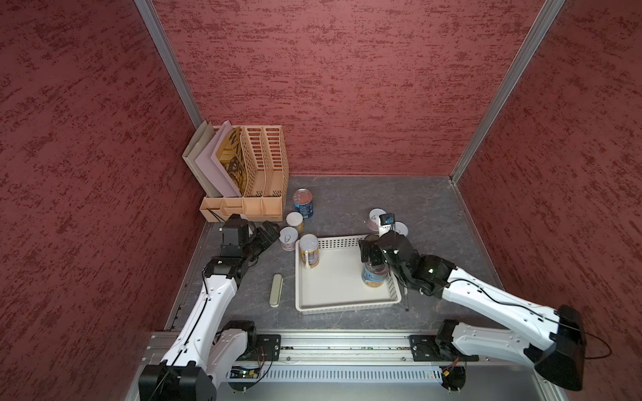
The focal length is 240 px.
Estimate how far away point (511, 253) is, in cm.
89.0
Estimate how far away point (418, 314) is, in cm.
82.3
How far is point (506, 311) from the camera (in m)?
0.44
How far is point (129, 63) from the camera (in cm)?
68.1
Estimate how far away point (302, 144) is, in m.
1.12
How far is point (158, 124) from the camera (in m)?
0.80
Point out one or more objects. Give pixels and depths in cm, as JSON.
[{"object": "tall yellow can white lid", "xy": [308, 242], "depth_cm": 83.4}, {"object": "pink folder", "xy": [209, 161], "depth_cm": 88.1}, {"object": "yellow black patterned magazine", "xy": [232, 156], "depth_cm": 101.4}, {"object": "aluminium front rail", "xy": [315, 348], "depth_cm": 76.6}, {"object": "beige folder", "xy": [206, 130], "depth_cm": 96.6}, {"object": "beige oblong case", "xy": [278, 280], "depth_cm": 85.7}]
